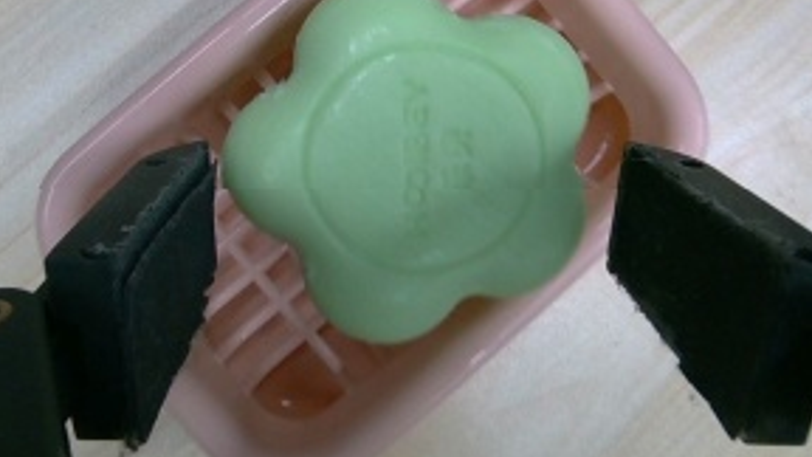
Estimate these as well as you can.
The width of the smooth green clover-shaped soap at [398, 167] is 2 inches.
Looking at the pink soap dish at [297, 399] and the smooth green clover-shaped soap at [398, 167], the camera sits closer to the smooth green clover-shaped soap.
